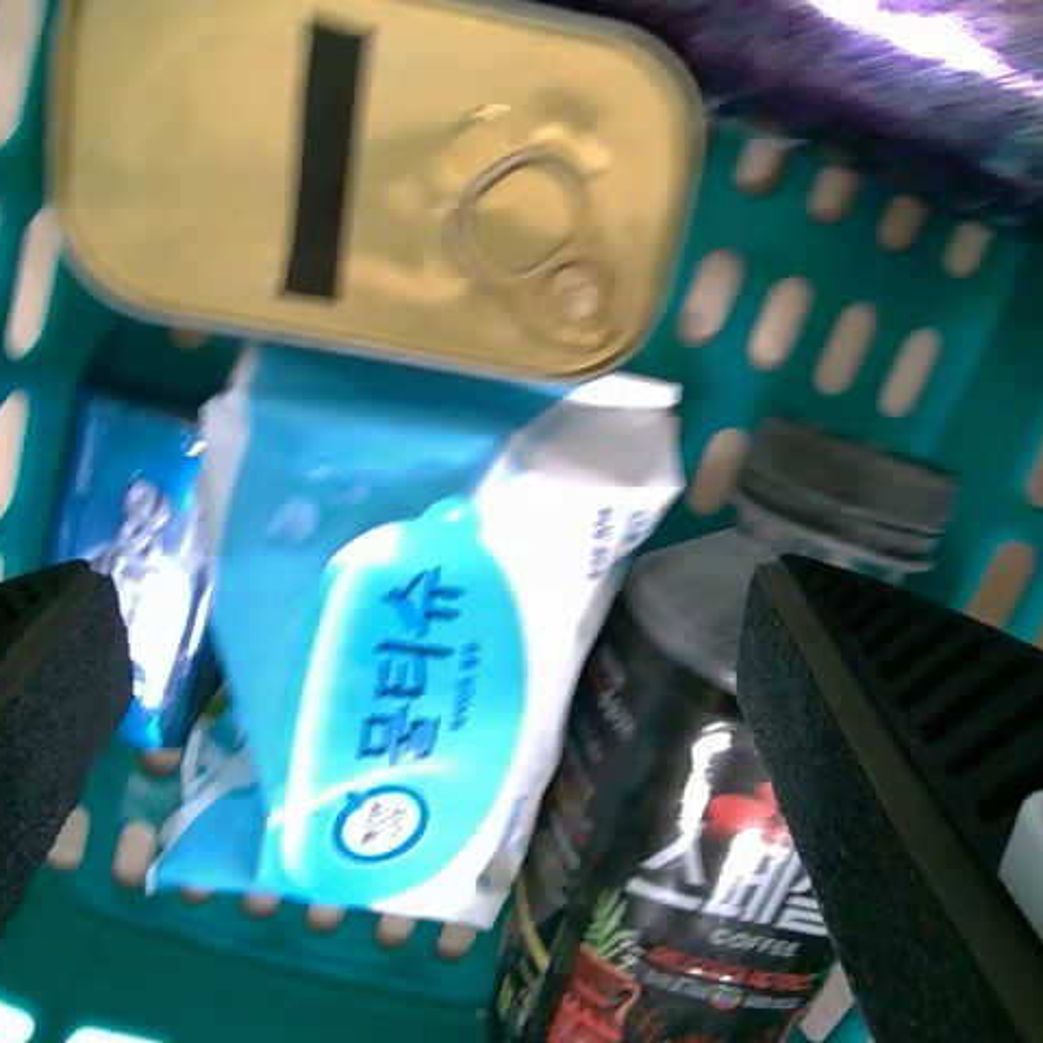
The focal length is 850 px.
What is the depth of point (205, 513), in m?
0.155
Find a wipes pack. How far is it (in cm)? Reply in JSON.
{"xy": [422, 533], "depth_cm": 15.3}
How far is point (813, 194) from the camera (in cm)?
19.1
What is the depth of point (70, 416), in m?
0.174
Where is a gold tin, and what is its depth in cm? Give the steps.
Location: (437, 183)
Edge pixels: (51, 123), (685, 216)
Size in the image = √((685 - 51)² + (216 - 123)²) = 641 px
Actual size ≈ 10.3 cm
Depth = focal length · actual size / size in the image = 850 · 10.3 / 641 = 13.7 cm
